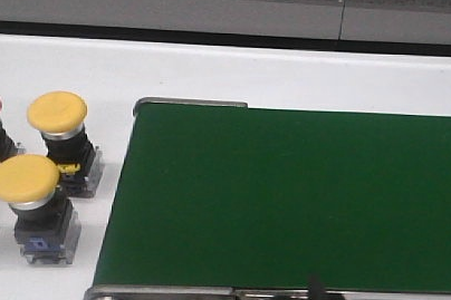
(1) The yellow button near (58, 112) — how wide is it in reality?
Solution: 0.038 m
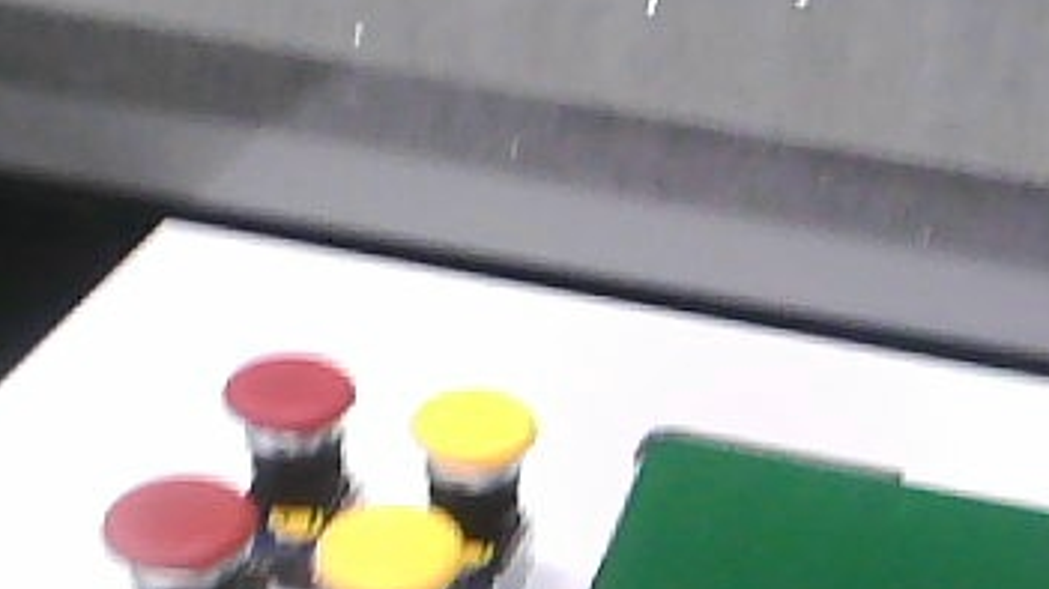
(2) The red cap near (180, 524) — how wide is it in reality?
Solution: 0.038 m
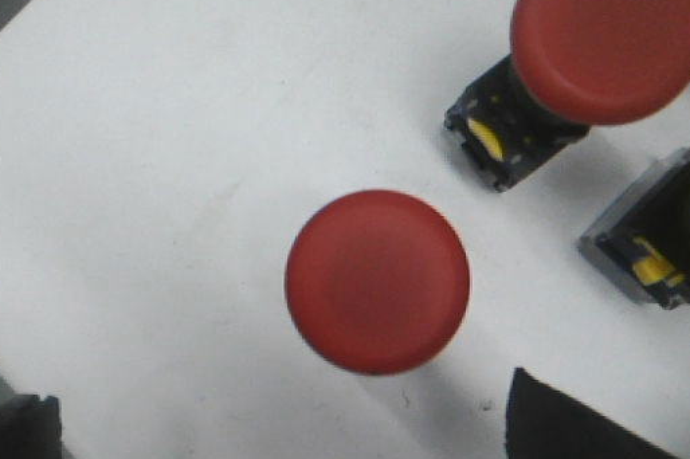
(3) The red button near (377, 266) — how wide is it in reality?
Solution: 0.038 m
